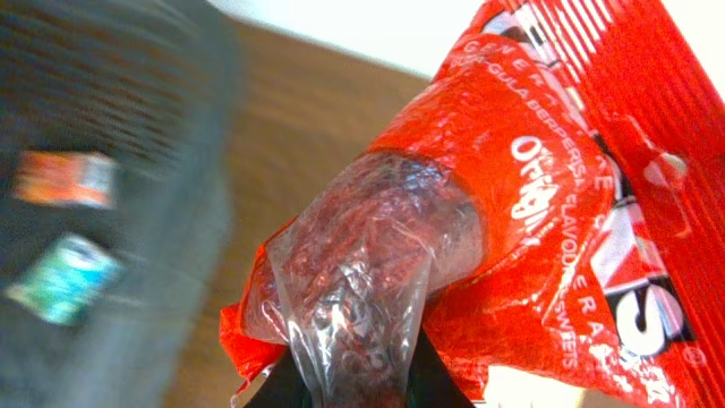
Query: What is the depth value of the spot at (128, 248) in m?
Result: Approximately 0.394 m.
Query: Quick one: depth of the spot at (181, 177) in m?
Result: Approximately 0.429 m.
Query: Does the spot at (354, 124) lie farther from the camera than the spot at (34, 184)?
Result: Yes.
